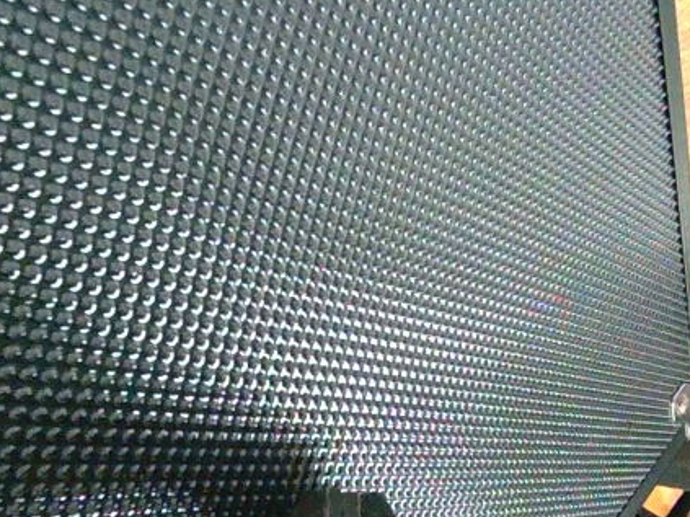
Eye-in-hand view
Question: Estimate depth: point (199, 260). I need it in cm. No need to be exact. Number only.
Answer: 8

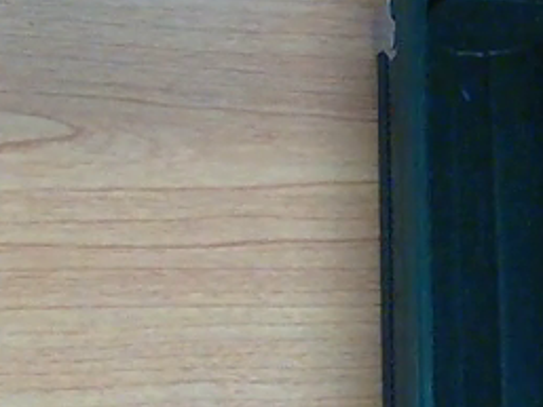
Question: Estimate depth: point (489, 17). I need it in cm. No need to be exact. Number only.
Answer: 26

